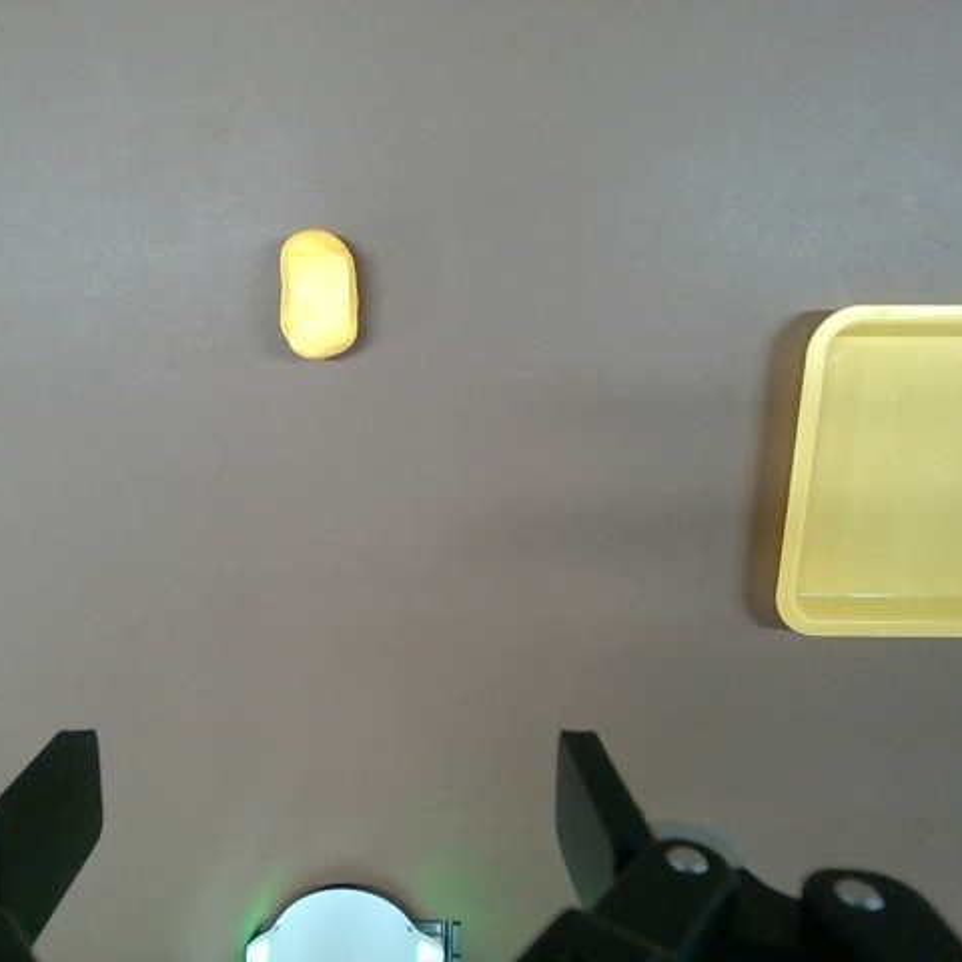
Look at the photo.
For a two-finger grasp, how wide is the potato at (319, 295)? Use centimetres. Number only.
5.8
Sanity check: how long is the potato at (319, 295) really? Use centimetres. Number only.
9.1
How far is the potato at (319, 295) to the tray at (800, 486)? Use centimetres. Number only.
39.3
